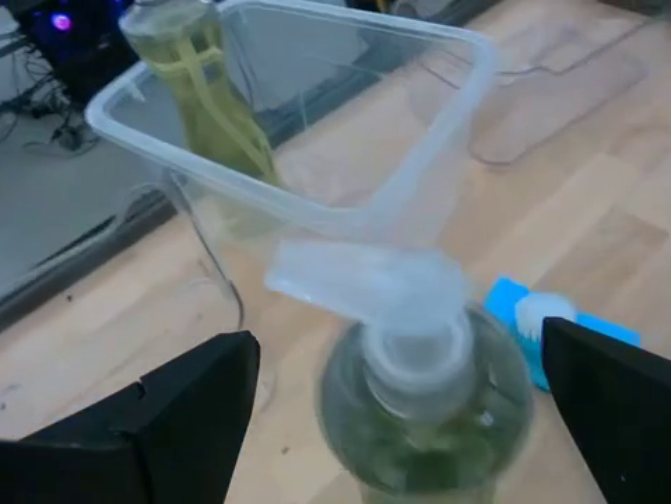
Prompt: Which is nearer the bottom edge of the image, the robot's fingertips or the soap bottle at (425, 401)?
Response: the soap bottle at (425, 401)

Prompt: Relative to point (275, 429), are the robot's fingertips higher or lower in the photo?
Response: higher

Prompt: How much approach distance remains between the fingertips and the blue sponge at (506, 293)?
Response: around 0.211 meters

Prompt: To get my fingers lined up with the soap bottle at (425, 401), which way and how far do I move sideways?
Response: right: 0.007 meters

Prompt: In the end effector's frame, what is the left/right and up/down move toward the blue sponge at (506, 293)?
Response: right: 0.103 meters and down: 0.085 meters

